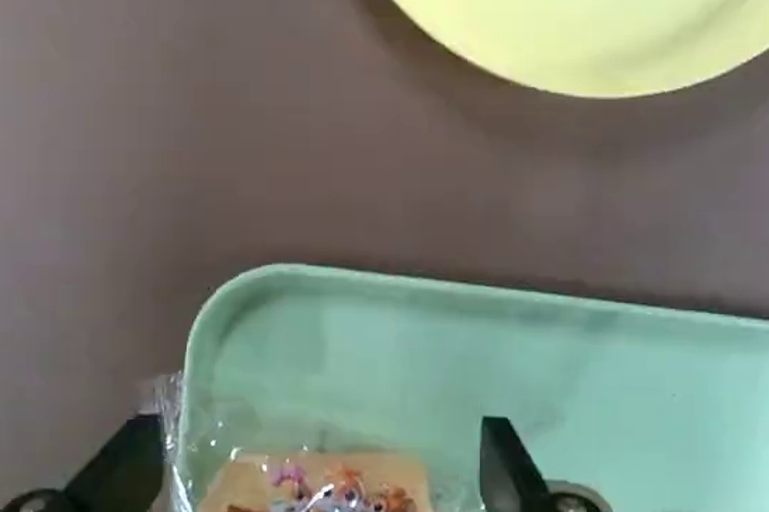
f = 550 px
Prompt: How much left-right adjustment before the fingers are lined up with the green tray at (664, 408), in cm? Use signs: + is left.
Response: -12.3

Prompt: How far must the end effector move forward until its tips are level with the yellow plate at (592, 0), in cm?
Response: 4.3

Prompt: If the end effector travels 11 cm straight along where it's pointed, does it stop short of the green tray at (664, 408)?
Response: Nope.

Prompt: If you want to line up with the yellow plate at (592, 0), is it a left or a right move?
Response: right

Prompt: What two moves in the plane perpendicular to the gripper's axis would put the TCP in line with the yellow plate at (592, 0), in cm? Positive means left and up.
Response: [-8.8, 12.9]

